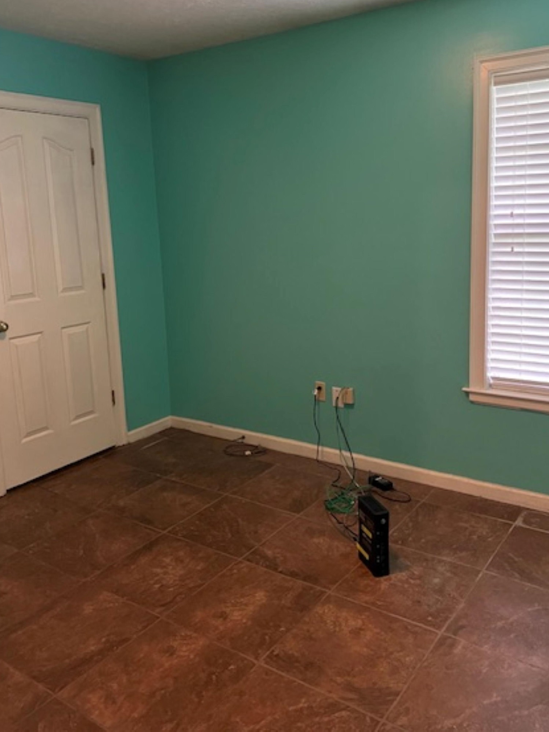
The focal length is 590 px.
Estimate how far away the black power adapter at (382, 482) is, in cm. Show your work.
Edge pixels: (367, 477), (394, 488)
Actual size ~ 15.4 cm
Apparent size = sqrt((394 - 367)**2 + (488 - 477)**2) = 29 px
Depth = focal length * actual size / apparent size = 590 * 15.4 / 29 = 313.3 cm
